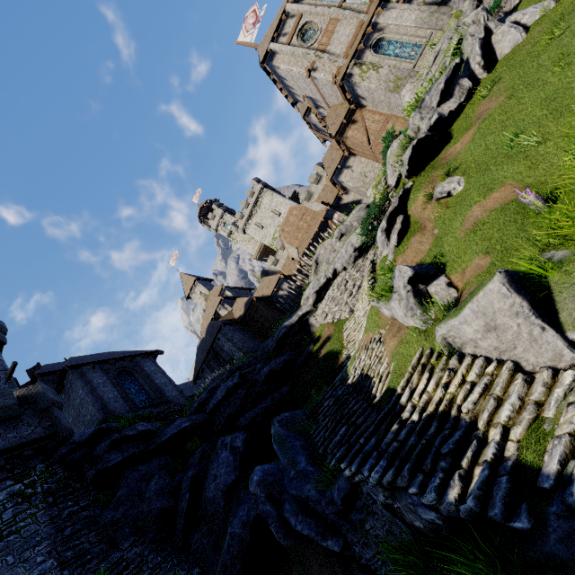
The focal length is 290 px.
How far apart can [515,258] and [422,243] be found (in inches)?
176

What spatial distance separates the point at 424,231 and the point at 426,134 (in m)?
4.51

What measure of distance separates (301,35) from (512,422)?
106 ft

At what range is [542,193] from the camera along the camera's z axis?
7.48m

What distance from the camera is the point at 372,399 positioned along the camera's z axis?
32.4ft

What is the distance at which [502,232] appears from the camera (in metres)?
7.72

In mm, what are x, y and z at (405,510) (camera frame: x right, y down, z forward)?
(2363, 4465, 5750)

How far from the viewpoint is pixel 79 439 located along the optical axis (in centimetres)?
1455

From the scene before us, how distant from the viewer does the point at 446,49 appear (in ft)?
58.5

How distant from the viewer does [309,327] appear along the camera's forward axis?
829 inches

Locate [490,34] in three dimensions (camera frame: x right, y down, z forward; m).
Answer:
(8.47, -10.53, 11.97)

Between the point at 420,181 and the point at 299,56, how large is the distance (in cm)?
2097

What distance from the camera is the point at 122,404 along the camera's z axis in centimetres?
1838

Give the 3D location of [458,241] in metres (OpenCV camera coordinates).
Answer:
(5.48, -1.48, 9.21)

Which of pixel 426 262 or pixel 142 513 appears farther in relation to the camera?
pixel 142 513

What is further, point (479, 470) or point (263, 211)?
point (263, 211)

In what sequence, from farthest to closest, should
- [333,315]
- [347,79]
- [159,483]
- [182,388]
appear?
[182,388], [347,79], [333,315], [159,483]

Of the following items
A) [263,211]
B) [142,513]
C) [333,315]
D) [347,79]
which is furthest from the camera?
[263,211]

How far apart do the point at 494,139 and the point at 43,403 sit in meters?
24.0

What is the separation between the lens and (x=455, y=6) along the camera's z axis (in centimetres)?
1681

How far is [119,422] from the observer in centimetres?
1650

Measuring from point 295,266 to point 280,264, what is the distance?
48.5 feet

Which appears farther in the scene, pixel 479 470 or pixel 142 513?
pixel 142 513
